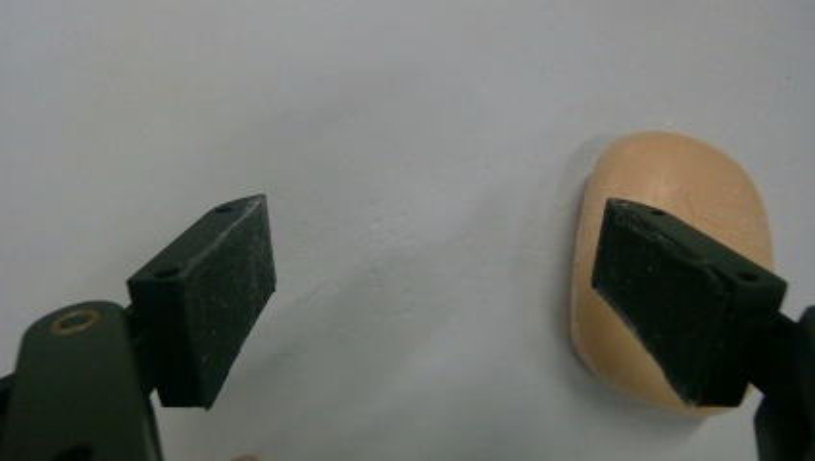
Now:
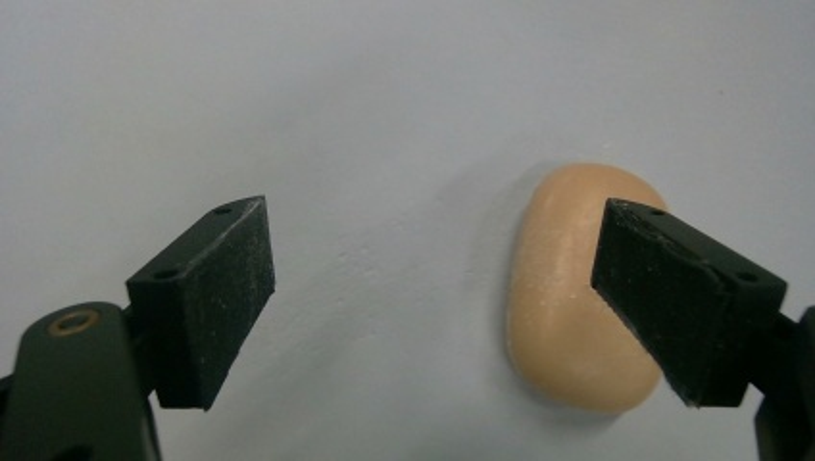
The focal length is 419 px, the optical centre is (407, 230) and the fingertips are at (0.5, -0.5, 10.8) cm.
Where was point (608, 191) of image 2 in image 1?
[681, 163]
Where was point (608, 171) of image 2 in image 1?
[679, 143]
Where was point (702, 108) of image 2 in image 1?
[767, 92]
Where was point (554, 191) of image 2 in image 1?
[619, 162]
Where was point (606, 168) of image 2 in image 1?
[675, 140]
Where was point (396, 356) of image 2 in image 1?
[438, 338]
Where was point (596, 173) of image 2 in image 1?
[667, 144]
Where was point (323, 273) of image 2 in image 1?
[354, 240]
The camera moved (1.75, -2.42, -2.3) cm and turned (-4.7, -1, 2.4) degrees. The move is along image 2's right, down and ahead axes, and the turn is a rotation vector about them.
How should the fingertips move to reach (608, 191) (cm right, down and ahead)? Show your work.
In image 1: (681, 163)
Lens distortion: small
With the camera's turn undone = (681, 163) rotated by (4.7, 1, -2.4) degrees = (693, 114)
Shift in x = 693 − 608 = 85 px
Pixels from centre = 693 − 407 = 286 px
Depth = (focal length × move right − pixels from centre × move ahead) ÷ shift = (419 × 1.75 − 286 × (-2.3)) ÷ 85 = (733.25 − (-657.8)) ÷ 85 = 1391.05 ÷ 85 = 16.4 cm
Right of the camera = (x − centre x) × depth ÷ focal length = (608 − 407) × 16.4 ÷ 419 = 7.9 cm
Down from the camera = (y − centre y) × depth ÷ focal length = (191 − 230) × 16.4 ÷ 419 = -1.5 cm
From the fingertips = (right, down, depth) − fingertips = (7.9, -1.5, 16.4) − (0.5, -0.5, 10.8) = (7.4, -1.0, 5.6) cm
Between the fingers? no
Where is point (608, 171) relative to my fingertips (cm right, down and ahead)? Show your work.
In image 1: (679, 143)
Lens distortion: small
With the camera's turn undone = (679, 143) rotated by (4.7, 1, -2.4) degrees = (691, 93)
Shift in x = 691 − 608 = 83 px
Pixels from centre = 691 − 407 = 284 px
Depth = (focal length × move right − pixels from centre × move ahead) ÷ shift = (419 × 1.75 − 284 × (-2.3)) ÷ 83 = (733.25 − (-653.2)) ÷ 83 = 1386.45 ÷ 83 = 16.7 cm
Right of the camera = (x − centre x) × depth ÷ focal length = (608 − 407) × 16.7 ÷ 419 = 8.0 cm
Down from the camera = (y − centre y) × depth ÷ focal length = (171 − 230) × 16.7 ÷ 419 = -2.4 cm
From the fingertips = (right, down, depth) − fingertips = (8.0, -2.4, 16.7) − (0.5, -0.5, 10.8) = (7.5, -1.9, 5.9) cm
Between the fingers? no
